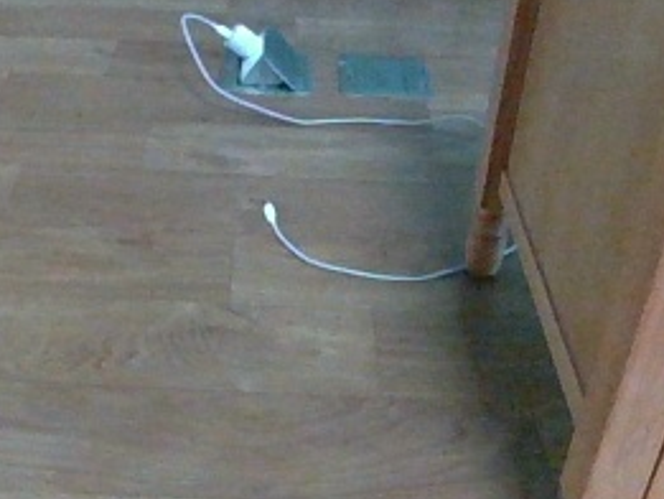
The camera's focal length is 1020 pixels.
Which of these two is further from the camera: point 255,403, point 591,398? point 255,403
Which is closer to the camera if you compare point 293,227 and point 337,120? point 293,227
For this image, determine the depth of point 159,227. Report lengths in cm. 105.0 cm
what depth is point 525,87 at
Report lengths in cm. 86.0 cm
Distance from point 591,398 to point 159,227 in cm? 54.9 cm
